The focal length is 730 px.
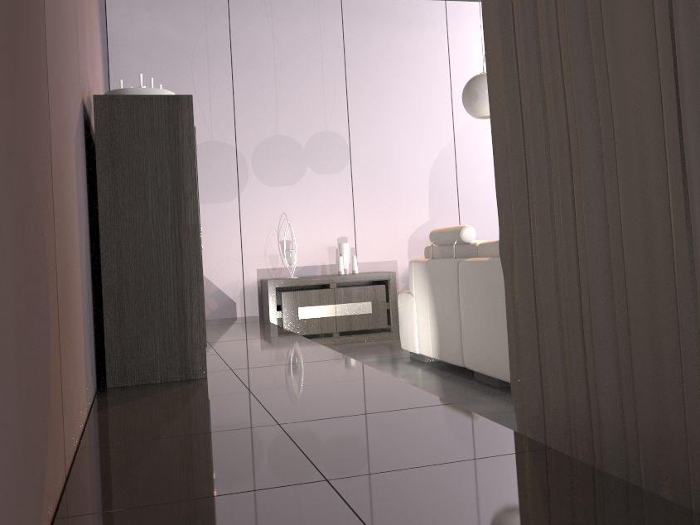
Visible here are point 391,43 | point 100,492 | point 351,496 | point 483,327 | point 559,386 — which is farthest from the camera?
point 391,43

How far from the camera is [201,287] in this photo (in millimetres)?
2766

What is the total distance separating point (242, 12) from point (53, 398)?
5311 millimetres

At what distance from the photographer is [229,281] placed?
6122 mm

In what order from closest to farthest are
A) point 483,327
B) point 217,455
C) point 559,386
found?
1. point 217,455
2. point 559,386
3. point 483,327

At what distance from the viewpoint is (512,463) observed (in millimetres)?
1501

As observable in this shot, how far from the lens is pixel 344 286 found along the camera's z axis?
608 centimetres

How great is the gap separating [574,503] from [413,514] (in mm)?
270

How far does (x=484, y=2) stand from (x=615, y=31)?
598 mm

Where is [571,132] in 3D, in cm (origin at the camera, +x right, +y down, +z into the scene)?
(51, -30, 169)

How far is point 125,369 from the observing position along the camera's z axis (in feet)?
8.83

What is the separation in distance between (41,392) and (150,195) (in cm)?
153

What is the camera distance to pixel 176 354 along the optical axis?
2.74m

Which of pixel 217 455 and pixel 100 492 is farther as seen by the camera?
pixel 217 455

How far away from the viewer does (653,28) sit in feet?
4.71

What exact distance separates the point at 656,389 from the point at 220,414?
3.86 ft

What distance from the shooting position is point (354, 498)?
134 cm

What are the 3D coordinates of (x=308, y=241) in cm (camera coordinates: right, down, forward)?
(-36, -18, 631)

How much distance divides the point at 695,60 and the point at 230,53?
5.29m

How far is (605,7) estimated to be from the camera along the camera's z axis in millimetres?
1536

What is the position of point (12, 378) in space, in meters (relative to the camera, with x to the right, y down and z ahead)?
(-0.46, 0.16, 0.99)

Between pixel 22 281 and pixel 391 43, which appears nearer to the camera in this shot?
pixel 22 281
